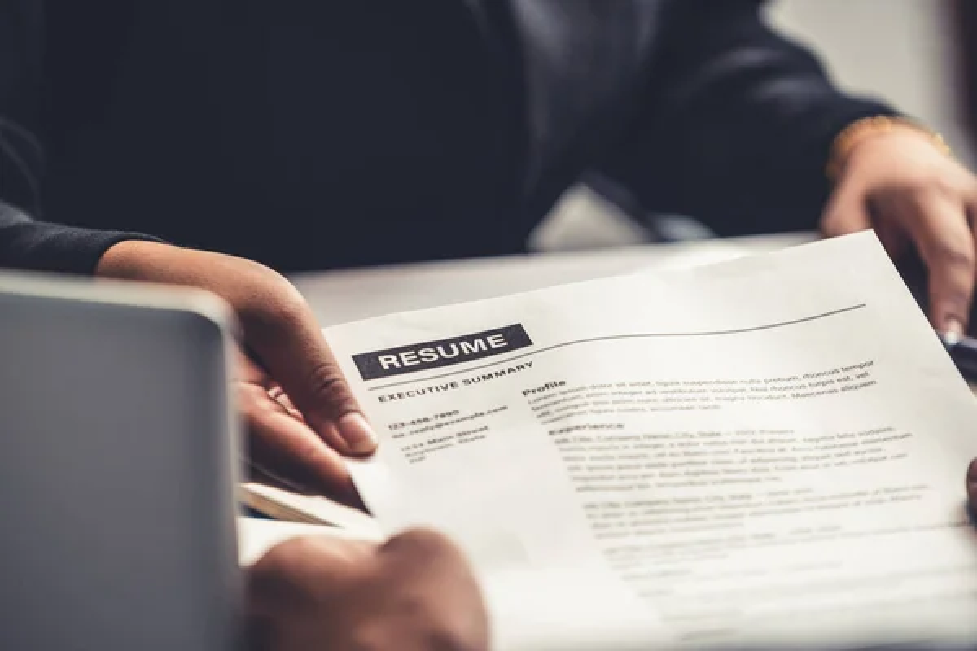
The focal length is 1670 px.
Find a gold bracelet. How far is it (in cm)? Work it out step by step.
Pixel: (868, 132)
Edge pixels: (831, 148), (941, 135)
Size in pixels = √((941 − 831)² + (148 − 135)²) = 111 px
True size ≈ 5.7 cm
Distance = focal length × true size / size in pixels = 1670 × 5.7 / 111 = 85.8 cm
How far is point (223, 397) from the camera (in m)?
0.428
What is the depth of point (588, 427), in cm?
56.4
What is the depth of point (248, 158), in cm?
87.4
